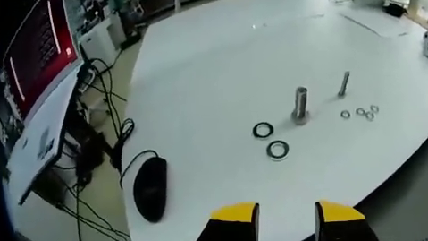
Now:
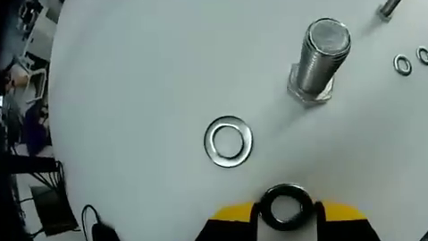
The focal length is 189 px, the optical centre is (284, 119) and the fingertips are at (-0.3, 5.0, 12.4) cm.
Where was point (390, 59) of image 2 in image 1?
[339, 111]
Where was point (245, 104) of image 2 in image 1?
[270, 118]
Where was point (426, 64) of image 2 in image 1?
[361, 115]
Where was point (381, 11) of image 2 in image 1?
[339, 93]
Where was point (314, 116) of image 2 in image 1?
[299, 128]
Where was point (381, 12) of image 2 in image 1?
[339, 93]
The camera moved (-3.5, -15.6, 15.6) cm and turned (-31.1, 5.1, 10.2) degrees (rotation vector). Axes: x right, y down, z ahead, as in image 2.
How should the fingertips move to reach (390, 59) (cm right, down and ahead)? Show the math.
Same point in image 1: (339, 111)
Lens distortion: too large to triangulate
Depth by eye ≈ 13.6 cm
Right of the camera ≈ 9.0 cm
Down from the camera ≈ -5.1 cm
From the fingertips = (right, down, depth) - fingertips = (9.0, -5.1, 13.6) - (-0.3, 5.0, 12.4) = (9.3, -10.1, 1.2) cm
Would closing now pinch that exact spot? no
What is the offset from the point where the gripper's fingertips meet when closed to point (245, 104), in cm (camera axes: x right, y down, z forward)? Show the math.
Same point in image 1: (270, 118)
Lens distortion: small
Without the rotation = (270, 118) rotated by (31.1, -5.1, -10.2) degrees = (238, 8)
Disparity in y = 8 - 104 = -96 px
Pixels from centre = 8 - 119 = -111 px
Depth = (focal length * move down - pixels from centre * move ahead) / disparity = (189 * (-15.6) - (-111) * 15.6) / (-96) = (-2948.4 - (-1731.6)) / (-96) = -1216.8 / (-96) = 12.7 cm
Right of the camera = (x - centre x) * depth / focal length = (245 - 284) * 12.7 / 189 = -2.6 cm
Down from the camera = (y - centre y) * depth / focal length = (104 - 119) * 12.7 / 189 = -1.0 cm
From the fingertips = (right, down, depth) - fingertips = (-2.6, -1.0, 12.7) - (-0.3, 5.0, 12.4) = (-2.3, -6.0, 0.3) cm
Would closing now pinch that exact spot? no
